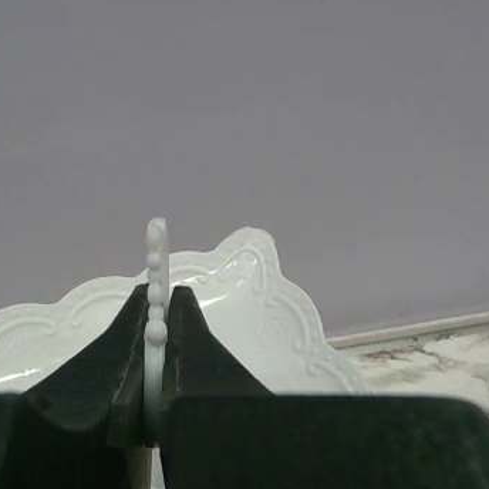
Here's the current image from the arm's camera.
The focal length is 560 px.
How distant is the scalloped white stand near (x=159, y=327) from the gripper fingertips (inches)?

1.5 inches.

